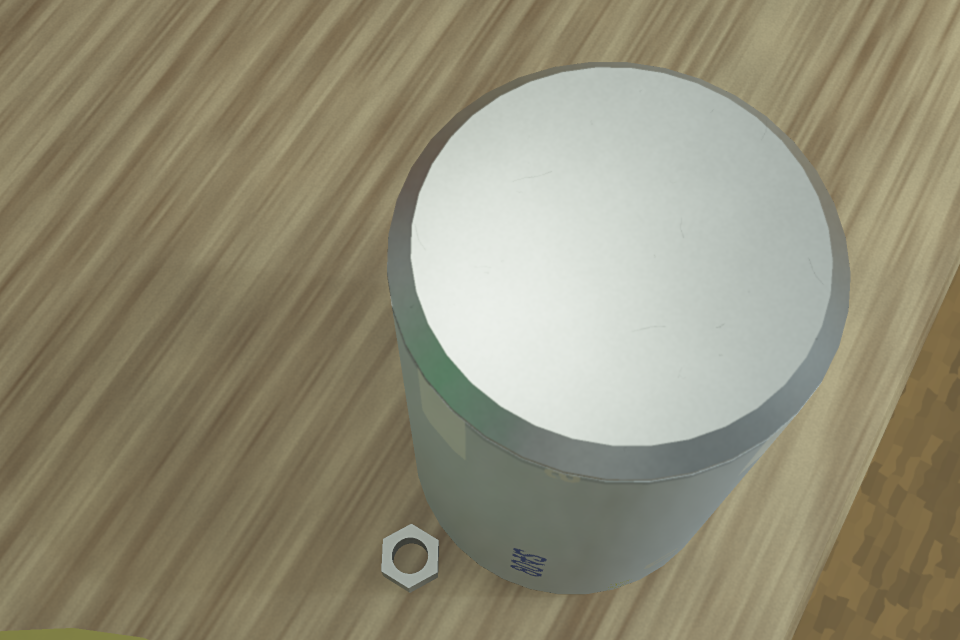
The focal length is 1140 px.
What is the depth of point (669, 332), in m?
0.173
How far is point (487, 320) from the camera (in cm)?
17.4
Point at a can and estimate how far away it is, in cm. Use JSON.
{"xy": [606, 315], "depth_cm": 17.4}
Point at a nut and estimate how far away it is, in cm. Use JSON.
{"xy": [401, 540], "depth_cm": 26.5}
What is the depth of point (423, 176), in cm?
18.4
